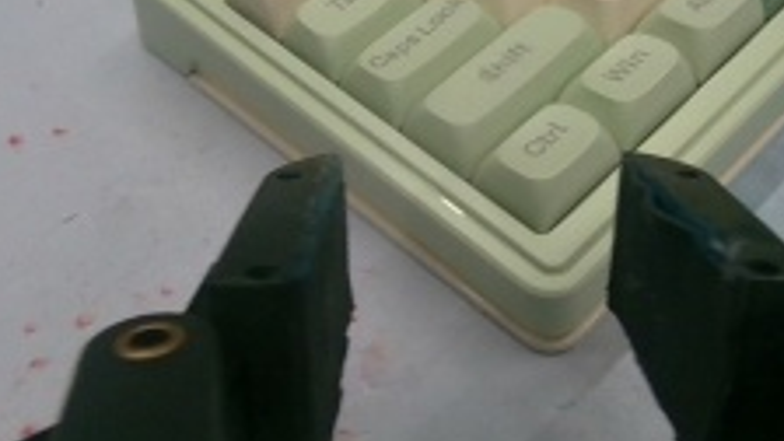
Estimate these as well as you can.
**How wide does the hand have to open to take the Ctrl key located at (x=558, y=155)?**
0.022m

